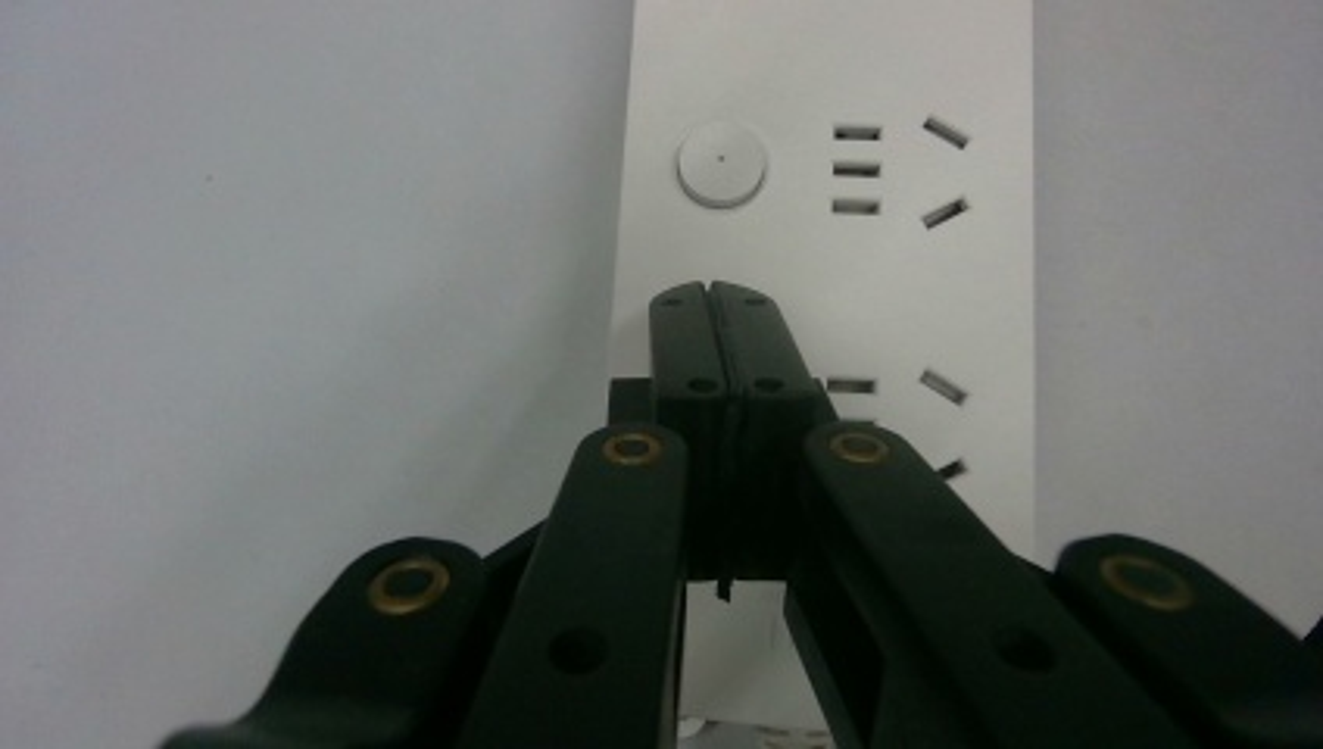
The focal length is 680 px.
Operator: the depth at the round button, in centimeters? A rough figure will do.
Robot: ~11 centimetres
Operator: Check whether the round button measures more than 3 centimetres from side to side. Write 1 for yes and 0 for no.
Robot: 0
